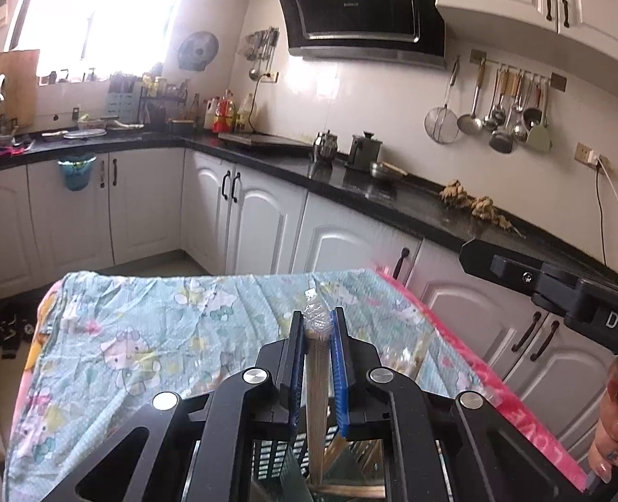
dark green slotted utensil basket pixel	<286, 476>
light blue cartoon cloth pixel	<135, 338>
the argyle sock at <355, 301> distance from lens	No argyle sock in view.
